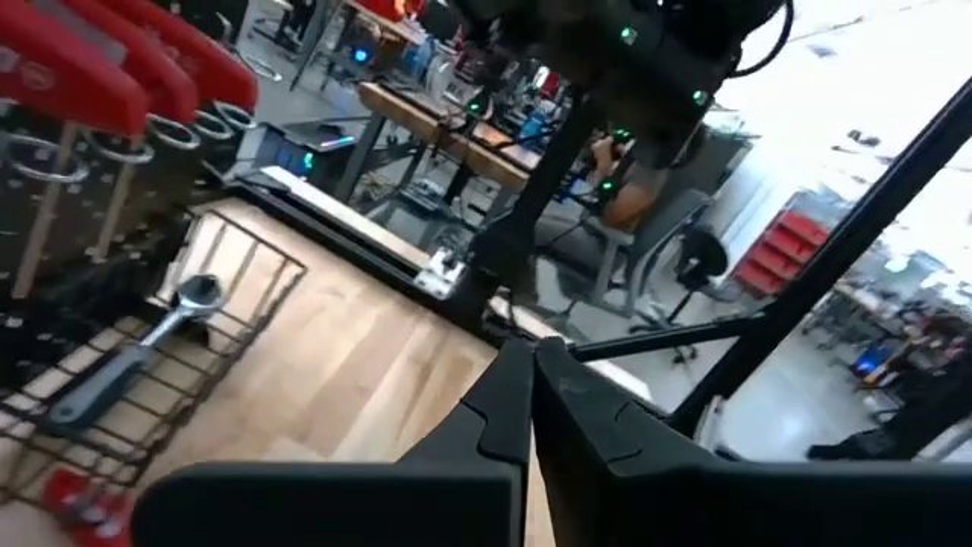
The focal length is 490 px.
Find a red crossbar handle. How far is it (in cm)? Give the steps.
Position in the image: (63, 81)
Opposite edges: (50, 115), (85, 42)
Size in the image = sqrt((85 - 50)^2 + (115 - 42)^2) = 81 px
Actual size: about 2.2 cm
Depth = focal length * actual size / size in the image = 490 * 2.2 / 81 = 13.3 cm
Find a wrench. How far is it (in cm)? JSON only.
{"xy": [85, 403], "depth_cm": 28.9}
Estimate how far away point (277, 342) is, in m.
0.486
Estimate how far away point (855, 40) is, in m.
4.403
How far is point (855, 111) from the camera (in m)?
4.549
